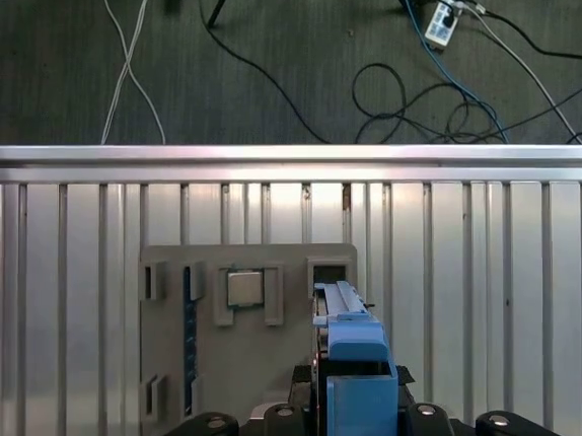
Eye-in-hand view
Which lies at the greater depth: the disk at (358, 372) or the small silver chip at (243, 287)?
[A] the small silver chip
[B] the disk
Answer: A
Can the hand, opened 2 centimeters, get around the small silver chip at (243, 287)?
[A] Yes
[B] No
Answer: B
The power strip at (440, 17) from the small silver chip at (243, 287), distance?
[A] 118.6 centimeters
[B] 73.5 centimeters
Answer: A
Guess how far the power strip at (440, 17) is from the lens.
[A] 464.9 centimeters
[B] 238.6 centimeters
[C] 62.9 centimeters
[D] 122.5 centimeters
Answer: D
